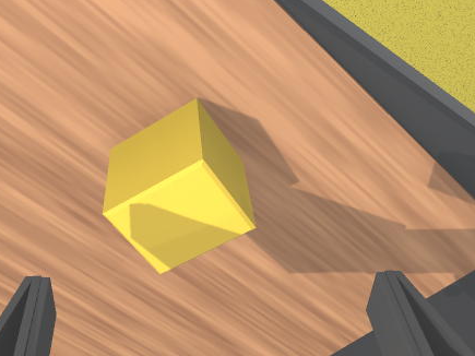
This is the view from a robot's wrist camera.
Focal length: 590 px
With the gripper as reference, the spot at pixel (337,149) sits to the right.
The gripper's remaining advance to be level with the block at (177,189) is 34 mm.
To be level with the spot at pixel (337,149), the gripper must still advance 66 mm.
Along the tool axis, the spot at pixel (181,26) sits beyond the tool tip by 67 mm.
